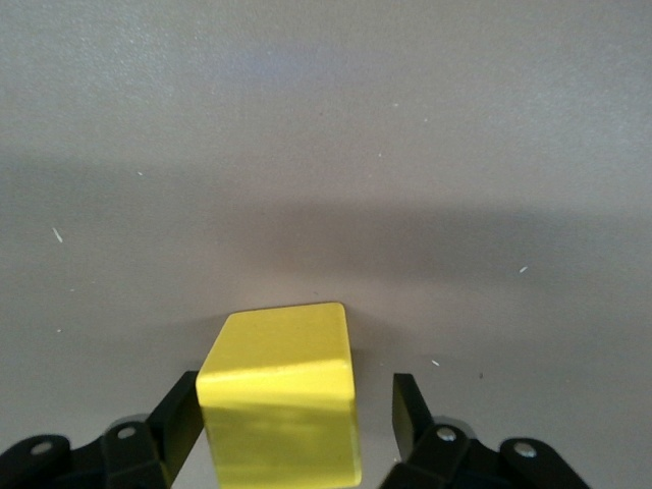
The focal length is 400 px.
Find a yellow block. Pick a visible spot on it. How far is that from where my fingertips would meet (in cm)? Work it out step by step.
Where the fingertips would meet: pixel (302, 389), depth: about 16.4 cm
Yellow block: pixel (277, 392), depth: about 12.6 cm
Forward = object depth - fingertip depth = 12.6 - 16.4 = -3.8 cm
Right of the fingertips: about -0.6 cm
Down from the fingertips: about -1.3 cm
Distance = sqrt(forward^2 + right^2 + down^2) = sqrt((-3.8)^2 + (-0.6)^2 + (-1.3)^2) = 4.1 cm
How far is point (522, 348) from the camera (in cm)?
17.6
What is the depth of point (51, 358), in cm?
17.3
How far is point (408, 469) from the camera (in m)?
0.089
